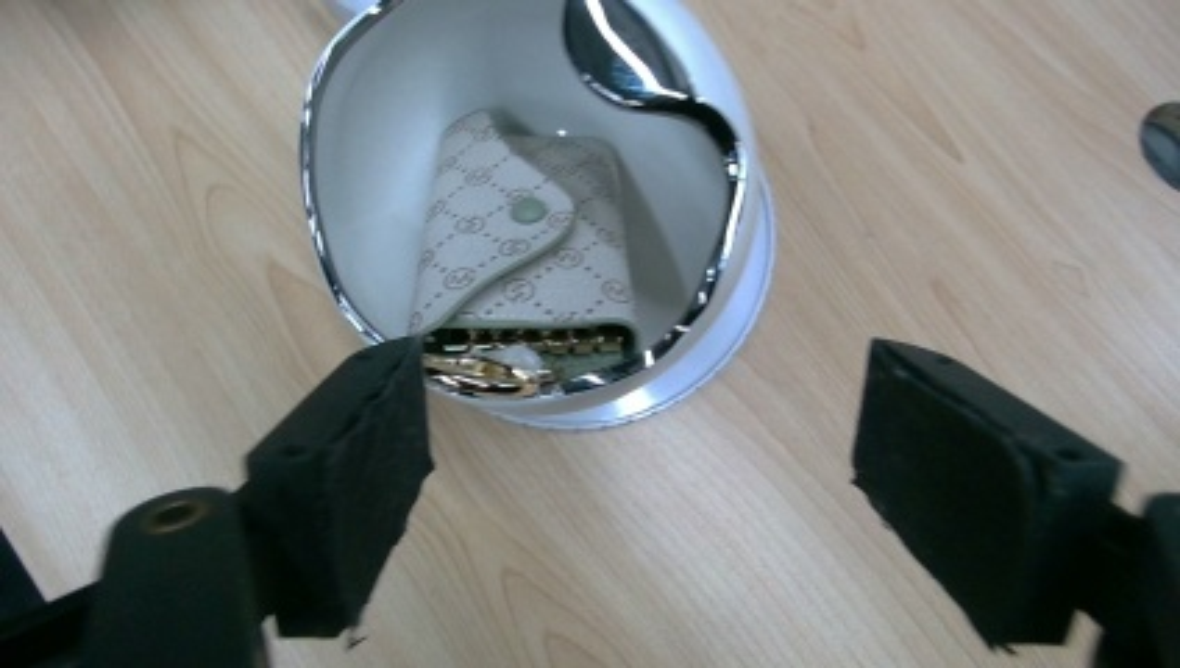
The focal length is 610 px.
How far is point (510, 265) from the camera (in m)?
0.164
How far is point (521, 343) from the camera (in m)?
0.159
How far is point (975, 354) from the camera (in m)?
0.265
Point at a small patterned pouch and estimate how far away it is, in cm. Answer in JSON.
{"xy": [521, 290], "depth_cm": 16.5}
